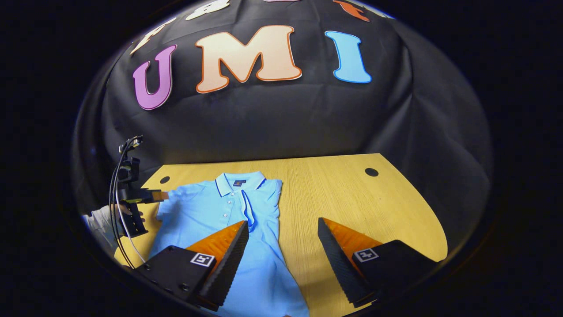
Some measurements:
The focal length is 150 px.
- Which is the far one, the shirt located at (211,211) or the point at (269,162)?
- The point at (269,162).
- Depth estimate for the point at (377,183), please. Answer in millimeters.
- 389 millimeters.
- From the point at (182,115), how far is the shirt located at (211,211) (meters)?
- 0.409 meters.
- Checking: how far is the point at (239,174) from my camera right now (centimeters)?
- 48.6 centimeters.
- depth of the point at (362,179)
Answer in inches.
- 16.5 inches.
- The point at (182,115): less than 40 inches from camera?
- Yes.
